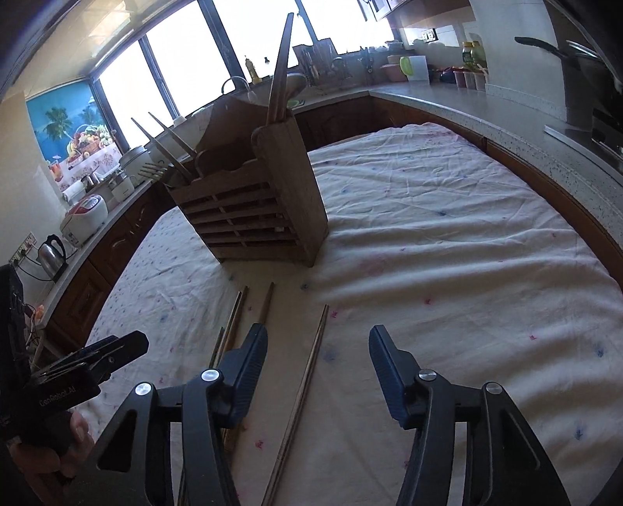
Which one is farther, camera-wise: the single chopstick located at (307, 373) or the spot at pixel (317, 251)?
the spot at pixel (317, 251)
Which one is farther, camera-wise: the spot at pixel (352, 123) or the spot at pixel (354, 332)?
the spot at pixel (352, 123)
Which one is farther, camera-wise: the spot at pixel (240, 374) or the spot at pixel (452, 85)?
the spot at pixel (452, 85)
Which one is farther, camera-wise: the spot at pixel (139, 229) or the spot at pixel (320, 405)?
the spot at pixel (139, 229)
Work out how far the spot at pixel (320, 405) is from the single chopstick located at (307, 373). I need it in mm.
26 mm
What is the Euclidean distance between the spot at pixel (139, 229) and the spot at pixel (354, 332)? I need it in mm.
1431 mm
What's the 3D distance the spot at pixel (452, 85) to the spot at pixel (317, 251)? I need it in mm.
1063 mm
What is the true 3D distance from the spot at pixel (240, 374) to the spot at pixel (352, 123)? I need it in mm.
1290 mm
